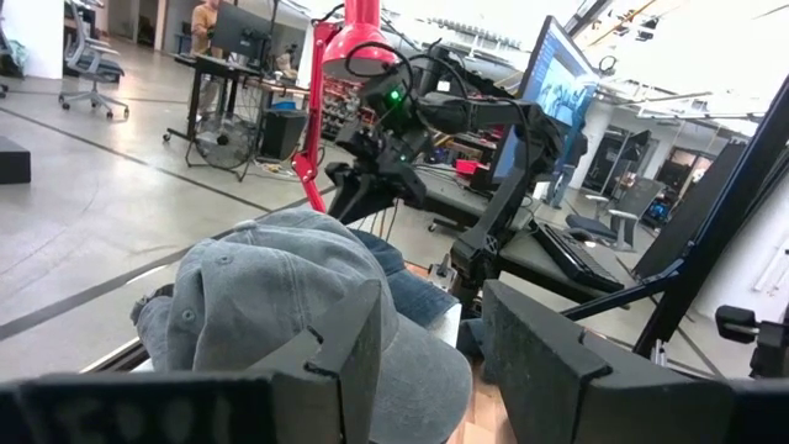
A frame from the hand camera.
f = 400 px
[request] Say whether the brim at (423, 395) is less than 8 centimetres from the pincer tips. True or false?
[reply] False
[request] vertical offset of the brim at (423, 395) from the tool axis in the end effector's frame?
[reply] 13.5 centimetres down
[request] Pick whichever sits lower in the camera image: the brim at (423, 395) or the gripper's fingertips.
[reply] The brim at (423, 395)
